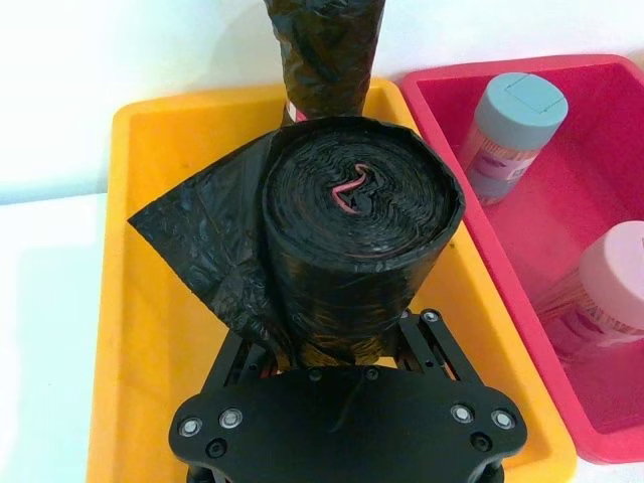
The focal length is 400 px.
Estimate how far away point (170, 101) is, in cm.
25.7
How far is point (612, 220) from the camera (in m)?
0.310
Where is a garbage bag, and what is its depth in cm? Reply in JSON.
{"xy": [307, 236], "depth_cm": 9.9}
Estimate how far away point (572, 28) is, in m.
0.281
